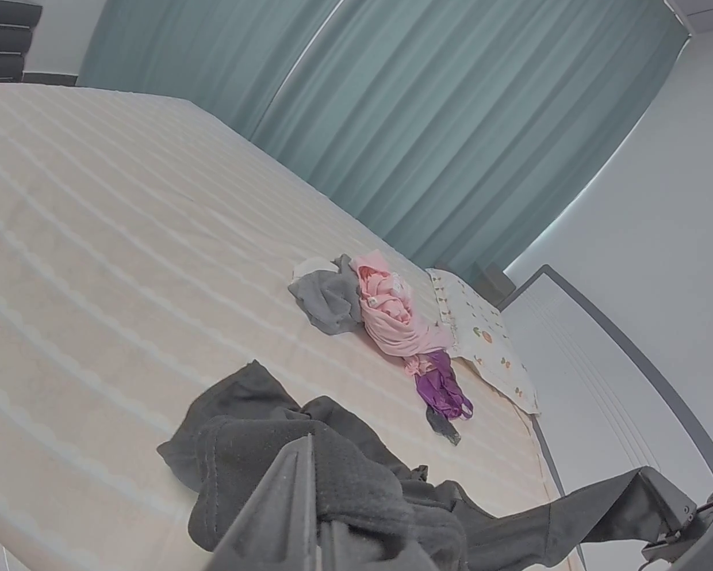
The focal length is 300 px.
Operator: Tell me how much more distant point (137, 43) is than point (382, 303).
A) 72.6 cm
B) 155.6 cm
C) 106.3 cm
Robot: A) 72.6 cm
Operator: Which one's nearer, point (483, 494) or point (442, 51)?
A) point (442, 51)
B) point (483, 494)
Robot: B) point (483, 494)
Operator: 190 cm: is point (467, 54) farther than that from the camera?
A) Yes
B) No
Robot: B) No
